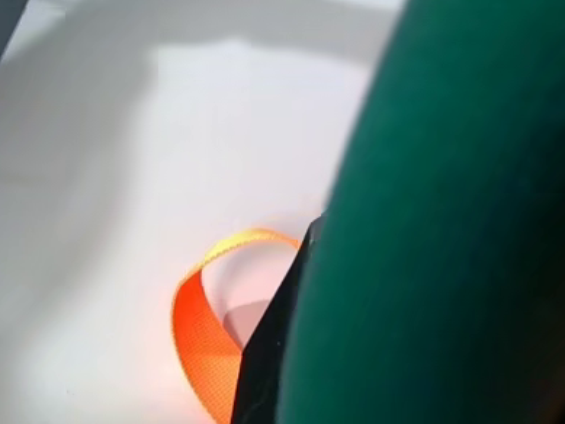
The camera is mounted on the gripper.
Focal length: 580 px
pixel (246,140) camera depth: 28 centimetres
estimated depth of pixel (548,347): 6 centimetres
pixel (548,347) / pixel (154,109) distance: 26 centimetres
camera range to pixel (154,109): 29 centimetres
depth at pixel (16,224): 25 centimetres
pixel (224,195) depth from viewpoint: 26 centimetres
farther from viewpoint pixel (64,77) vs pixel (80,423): pixel (64,77)
